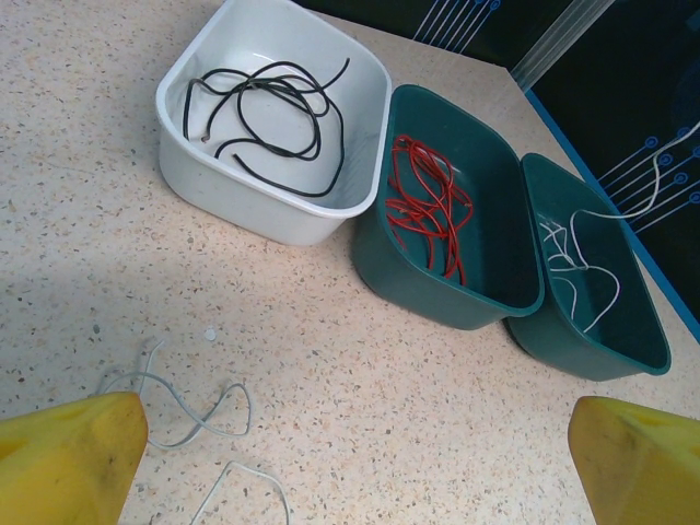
the white tub at (253,201) approach depth from the fingertips (mm) = 202
side shift to align with the white tub at (253,201) (mm) = 69 left
